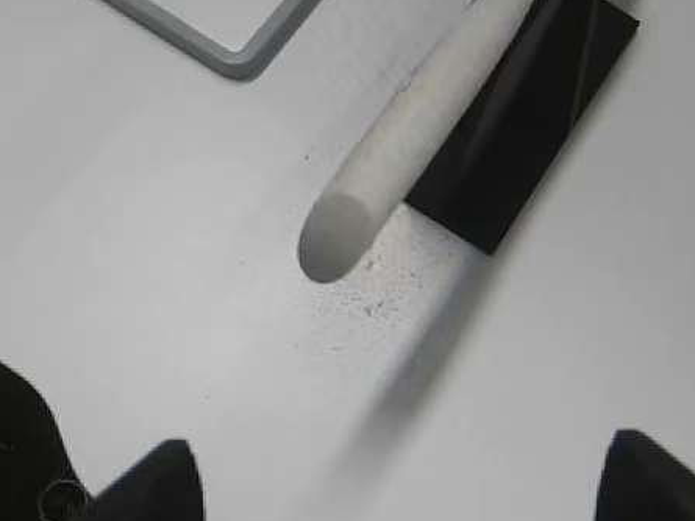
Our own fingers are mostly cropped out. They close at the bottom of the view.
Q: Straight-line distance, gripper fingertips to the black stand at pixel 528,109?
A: 29.3 centimetres.
